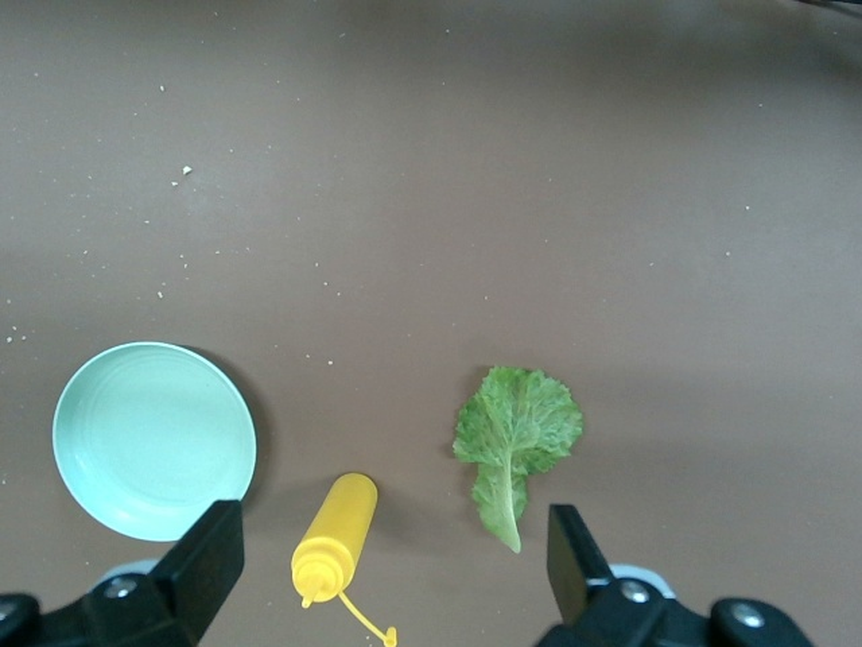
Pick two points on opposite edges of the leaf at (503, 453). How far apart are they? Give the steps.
Physical size ≈ 14.2 cm
Opposite edges: (476, 506), (544, 375)
Size in the image = √((544 − 476)² + (506 − 375)²) = 148 px
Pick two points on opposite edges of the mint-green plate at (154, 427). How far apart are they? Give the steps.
Physical size ≈ 19.6 cm
Opposite edges: (70, 490), (233, 384)
Size in the image = √((233 − 70)² + (490 − 384)²) = 194 px
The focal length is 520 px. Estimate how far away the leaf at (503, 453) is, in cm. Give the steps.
Distance = focal length × physical size ÷ size in the image = 520 × 14.2 ÷ 148 = 49.9 cm
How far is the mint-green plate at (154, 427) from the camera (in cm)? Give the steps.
Distance = focal length × physical size ÷ size in the image = 520 × 19.6 ÷ 194 = 52.5 cm
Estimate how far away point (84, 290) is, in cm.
50.9
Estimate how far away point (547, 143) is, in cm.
48.1
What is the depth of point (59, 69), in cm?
48.5
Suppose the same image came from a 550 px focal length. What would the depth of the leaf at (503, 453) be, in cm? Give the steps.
Distance = focal length × physical size ÷ size in the image = 550 × 14.2 ÷ 148 = 52.8 cm
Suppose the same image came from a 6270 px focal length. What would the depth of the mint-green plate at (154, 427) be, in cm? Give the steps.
Distance = focal length × physical size ÷ size in the image = 6270 × 19.6 ÷ 194 = 633.5 cm
